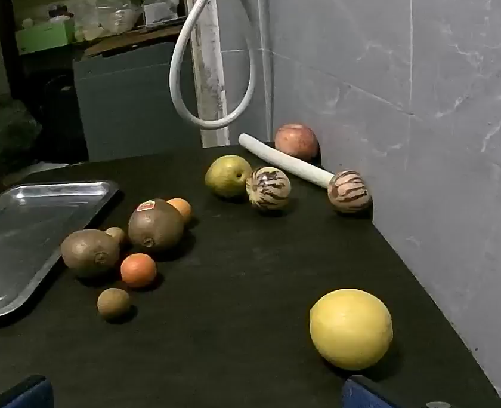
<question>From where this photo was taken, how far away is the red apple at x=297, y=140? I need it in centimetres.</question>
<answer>65.4 centimetres</answer>
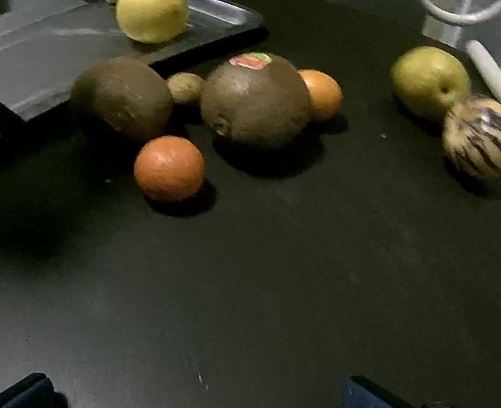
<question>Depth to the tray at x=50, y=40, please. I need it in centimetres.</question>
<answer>35.4 centimetres</answer>
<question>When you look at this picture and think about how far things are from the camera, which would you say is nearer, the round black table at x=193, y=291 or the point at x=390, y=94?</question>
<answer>the round black table at x=193, y=291</answer>
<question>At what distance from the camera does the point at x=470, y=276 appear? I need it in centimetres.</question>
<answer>20.7 centimetres</answer>
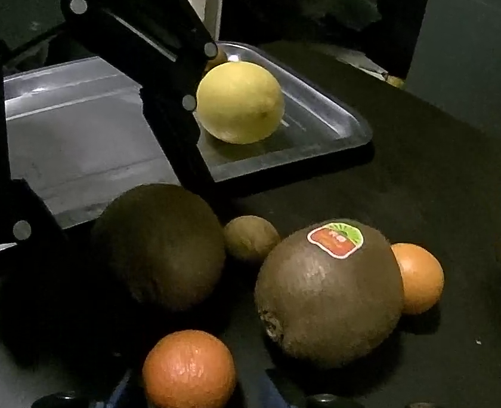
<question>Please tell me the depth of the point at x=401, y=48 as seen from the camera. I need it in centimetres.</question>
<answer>149.3 centimetres</answer>
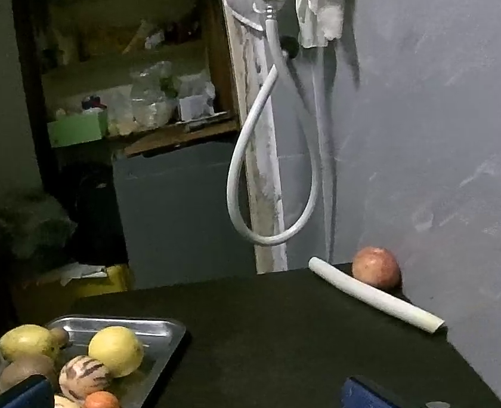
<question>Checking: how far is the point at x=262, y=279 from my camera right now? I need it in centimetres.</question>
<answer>66.3 centimetres</answer>
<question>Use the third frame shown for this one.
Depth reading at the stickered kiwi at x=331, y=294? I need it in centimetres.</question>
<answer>15.2 centimetres</answer>
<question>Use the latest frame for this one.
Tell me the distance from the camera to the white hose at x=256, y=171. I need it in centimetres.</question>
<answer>92.9 centimetres</answer>
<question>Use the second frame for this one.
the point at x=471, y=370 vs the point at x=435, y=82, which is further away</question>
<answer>the point at x=435, y=82</answer>
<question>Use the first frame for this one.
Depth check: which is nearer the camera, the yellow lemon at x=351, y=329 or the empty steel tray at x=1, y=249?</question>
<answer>the yellow lemon</answer>
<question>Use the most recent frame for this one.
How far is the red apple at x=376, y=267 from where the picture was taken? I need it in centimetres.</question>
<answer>57.6 centimetres</answer>
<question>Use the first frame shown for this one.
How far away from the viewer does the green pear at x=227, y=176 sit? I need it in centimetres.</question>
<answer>53.8 centimetres</answer>
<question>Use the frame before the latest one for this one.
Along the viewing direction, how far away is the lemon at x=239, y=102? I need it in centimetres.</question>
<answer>26.6 centimetres</answer>
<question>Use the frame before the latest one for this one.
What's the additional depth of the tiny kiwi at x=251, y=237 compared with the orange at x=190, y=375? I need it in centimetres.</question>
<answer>6.3 centimetres</answer>
